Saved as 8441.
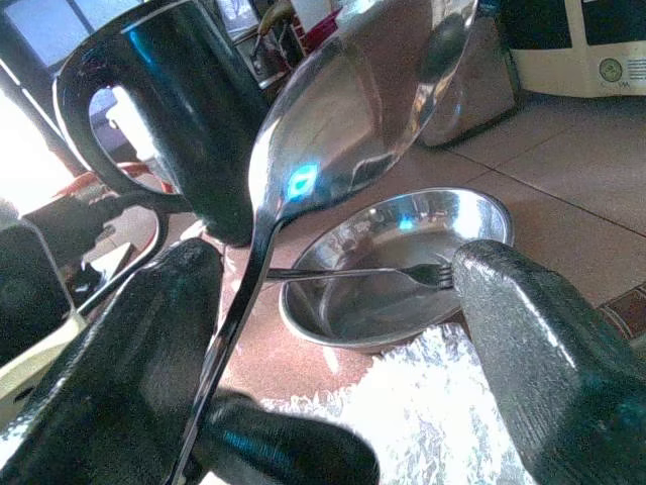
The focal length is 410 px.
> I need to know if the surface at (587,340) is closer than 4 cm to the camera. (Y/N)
N
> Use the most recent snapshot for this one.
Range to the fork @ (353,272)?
30.9 cm
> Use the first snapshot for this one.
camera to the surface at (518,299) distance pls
7.2 cm
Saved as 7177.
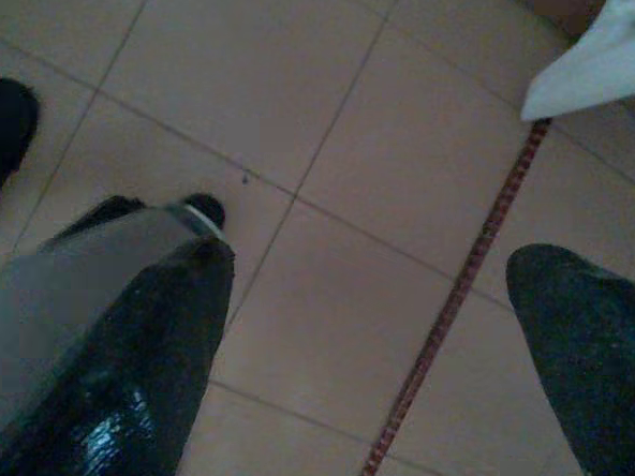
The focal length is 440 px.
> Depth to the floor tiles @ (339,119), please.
62.4 cm
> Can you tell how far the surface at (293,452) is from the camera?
65.3 cm
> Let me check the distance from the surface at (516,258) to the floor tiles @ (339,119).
55.7 cm
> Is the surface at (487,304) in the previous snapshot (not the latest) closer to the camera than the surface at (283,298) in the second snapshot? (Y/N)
Y
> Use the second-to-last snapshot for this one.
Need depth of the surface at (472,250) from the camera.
9.3 cm
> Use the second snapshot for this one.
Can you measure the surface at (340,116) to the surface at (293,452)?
51.2 cm
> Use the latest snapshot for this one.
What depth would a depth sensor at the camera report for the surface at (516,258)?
9.7 cm
